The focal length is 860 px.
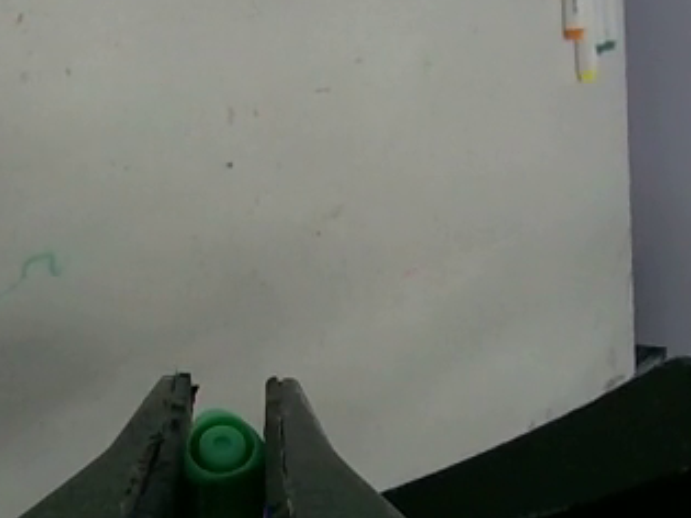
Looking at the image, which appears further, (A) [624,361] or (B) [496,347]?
(A) [624,361]

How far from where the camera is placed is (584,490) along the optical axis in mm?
155

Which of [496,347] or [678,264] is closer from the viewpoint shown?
[496,347]

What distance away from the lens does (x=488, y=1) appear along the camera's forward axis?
0.519 meters

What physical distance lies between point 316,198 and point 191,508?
11.16 inches

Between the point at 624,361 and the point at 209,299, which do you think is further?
the point at 624,361

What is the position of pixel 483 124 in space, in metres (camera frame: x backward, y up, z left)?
(-0.522, 0.082, -0.083)

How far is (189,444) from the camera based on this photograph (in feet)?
0.388

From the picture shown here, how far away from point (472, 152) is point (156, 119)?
0.799 ft

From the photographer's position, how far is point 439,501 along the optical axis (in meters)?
0.169

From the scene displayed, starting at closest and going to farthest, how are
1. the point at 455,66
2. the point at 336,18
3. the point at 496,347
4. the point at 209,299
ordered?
the point at 209,299 → the point at 336,18 → the point at 455,66 → the point at 496,347

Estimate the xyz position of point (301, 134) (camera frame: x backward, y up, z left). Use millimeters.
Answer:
(-388, 56, 20)

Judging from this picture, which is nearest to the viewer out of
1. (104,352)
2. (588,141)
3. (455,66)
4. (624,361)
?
(104,352)

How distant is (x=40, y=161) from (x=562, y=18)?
1.415 ft

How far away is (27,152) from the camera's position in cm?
27.7

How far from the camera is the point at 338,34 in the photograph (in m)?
0.405

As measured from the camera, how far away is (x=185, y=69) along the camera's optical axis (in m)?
0.330

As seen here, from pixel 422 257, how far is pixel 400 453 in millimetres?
107

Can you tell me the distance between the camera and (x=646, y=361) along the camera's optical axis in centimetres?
79.7

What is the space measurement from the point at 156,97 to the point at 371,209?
14.8 cm

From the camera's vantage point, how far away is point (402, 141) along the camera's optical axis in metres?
0.454

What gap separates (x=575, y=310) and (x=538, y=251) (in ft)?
0.266

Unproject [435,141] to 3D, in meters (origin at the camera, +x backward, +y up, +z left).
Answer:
(-0.481, 0.066, -0.049)
